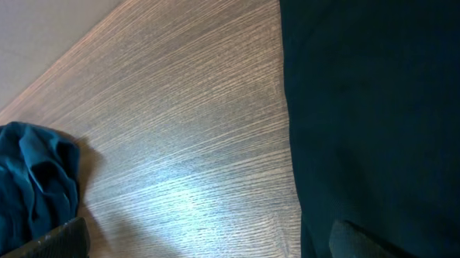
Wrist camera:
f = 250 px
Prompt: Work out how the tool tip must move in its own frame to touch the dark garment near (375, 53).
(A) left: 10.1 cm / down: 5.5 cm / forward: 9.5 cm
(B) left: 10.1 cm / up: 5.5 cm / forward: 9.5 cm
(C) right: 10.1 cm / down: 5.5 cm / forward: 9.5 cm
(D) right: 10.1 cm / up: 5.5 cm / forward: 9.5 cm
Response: D

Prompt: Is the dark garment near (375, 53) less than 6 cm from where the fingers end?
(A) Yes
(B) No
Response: B

